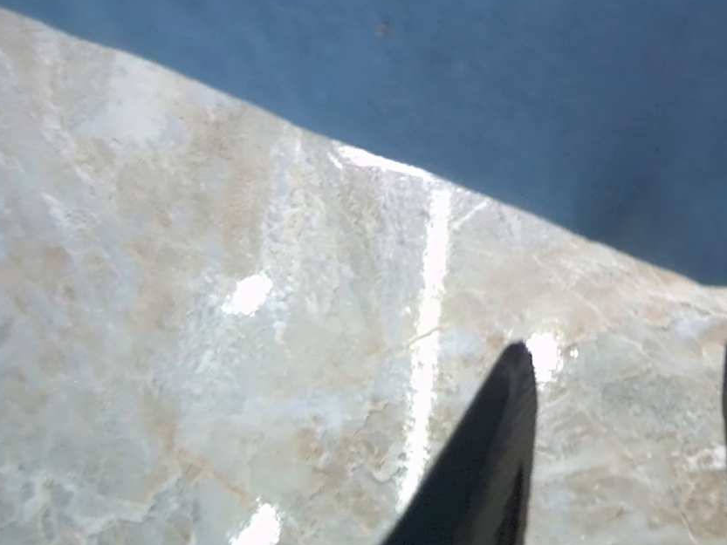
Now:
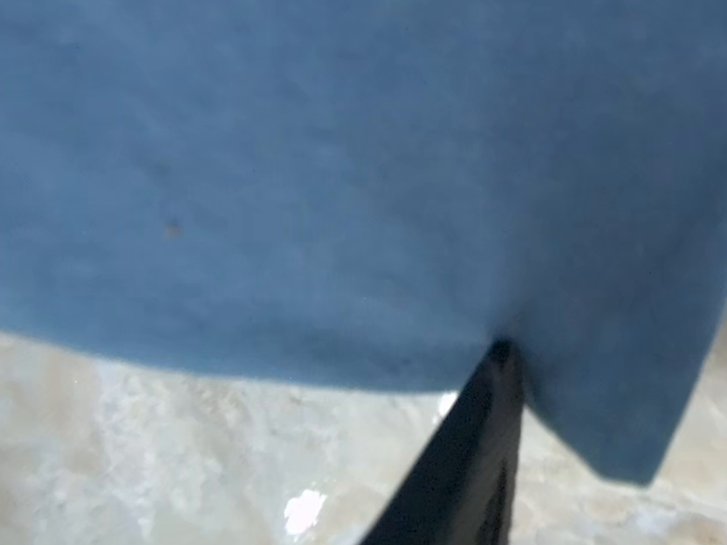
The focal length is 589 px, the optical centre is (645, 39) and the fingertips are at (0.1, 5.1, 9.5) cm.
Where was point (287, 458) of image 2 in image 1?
[408, 264]
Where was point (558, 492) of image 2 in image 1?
[619, 298]
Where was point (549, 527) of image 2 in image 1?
[609, 330]
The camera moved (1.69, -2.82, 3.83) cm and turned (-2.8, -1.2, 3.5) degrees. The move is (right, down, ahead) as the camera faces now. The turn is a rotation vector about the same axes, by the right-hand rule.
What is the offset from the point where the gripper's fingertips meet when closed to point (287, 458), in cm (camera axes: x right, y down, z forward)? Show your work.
In image 1: (408, 264)
Lens distortion: small
With the camera's turn undone = (408, 264) rotated by (2.8, 1.2, -3.5) degrees = (439, 243)
Disparity in y = 243 - 458 = -215 px
Pixels from centre = 243 - 39 = 204 px
Depth = (focal length * move down - pixels from centre * move ahead) / disparity = (589 * (-2.82) - 204 * 3.83) / (-215) = (-1660.98 - 781.32) / (-215) = -2442.3 / (-215) = 11.4 cm
Right of the camera ~ -7.0 cm
Down from the camera ~ 7.6 cm
From the fingertips = (right, down, depth) - fingertips = (-7.0, 7.6, 11.4) - (0.1, 5.1, 9.5) = (-7.1, 2.5, 1.9) cm
Between the fingers? no
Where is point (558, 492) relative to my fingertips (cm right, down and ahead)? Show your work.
In image 1: (619, 298)
Lens distortion: small
With the camera's turn undone = (619, 298) rotated by (2.8, 1.2, -3.5) degrees = (646, 265)
Disparity in y = 265 - 492 = -227 px
Pixels from centre = 265 - 39 = 226 px
Depth = (focal length * move down - pixels from centre * move ahead) / disparity = (589 * (-2.82) - 226 * 3.83) / (-227) = (-1660.98 - 865.58) / (-227) = -2526.56 / (-227) = 11.1 cm
Right of the camera ~ -1.6 cm
Down from the camera ~ 8.0 cm
From the fingertips = (right, down, depth) - fingertips = (-1.6, 8.0, 11.1) - (0.1, 5.1, 9.5) = (-1.7, 2.9, 1.6) cm
Between the fingers? no
